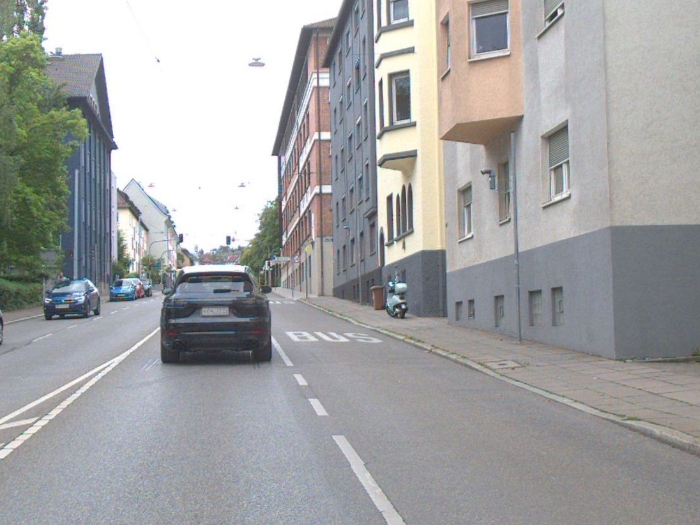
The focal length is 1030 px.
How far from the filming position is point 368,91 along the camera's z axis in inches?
1788

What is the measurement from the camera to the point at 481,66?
22.7 m

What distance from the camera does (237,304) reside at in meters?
17.2

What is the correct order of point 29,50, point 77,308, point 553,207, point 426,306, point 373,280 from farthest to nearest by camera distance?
1. point 29,50
2. point 373,280
3. point 77,308
4. point 426,306
5. point 553,207

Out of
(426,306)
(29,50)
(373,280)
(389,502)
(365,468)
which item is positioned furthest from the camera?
(29,50)

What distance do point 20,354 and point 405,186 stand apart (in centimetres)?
1902

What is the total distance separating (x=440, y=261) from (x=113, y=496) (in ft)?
89.6

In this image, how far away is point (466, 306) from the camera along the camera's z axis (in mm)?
27846

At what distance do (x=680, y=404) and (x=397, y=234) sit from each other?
2748cm

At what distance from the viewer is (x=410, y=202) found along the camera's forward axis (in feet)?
122

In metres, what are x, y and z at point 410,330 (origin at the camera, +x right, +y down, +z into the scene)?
(1.59, 1.73, 27.71)

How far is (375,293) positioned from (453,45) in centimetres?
1949

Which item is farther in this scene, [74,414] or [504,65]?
[504,65]

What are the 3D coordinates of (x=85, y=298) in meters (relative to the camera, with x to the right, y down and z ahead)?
(-10.59, 1.38, 40.67)

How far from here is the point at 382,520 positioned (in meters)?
6.88

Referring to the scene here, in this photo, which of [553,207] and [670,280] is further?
[553,207]

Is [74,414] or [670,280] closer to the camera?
[74,414]

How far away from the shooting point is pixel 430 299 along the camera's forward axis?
34225 millimetres

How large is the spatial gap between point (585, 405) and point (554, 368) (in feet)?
13.0

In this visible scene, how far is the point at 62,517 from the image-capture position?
6.90 meters

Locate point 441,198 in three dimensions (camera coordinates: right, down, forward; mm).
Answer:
(2977, -1996, 34441)

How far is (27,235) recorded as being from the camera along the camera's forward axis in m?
52.1

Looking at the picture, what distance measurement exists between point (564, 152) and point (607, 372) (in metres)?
5.56
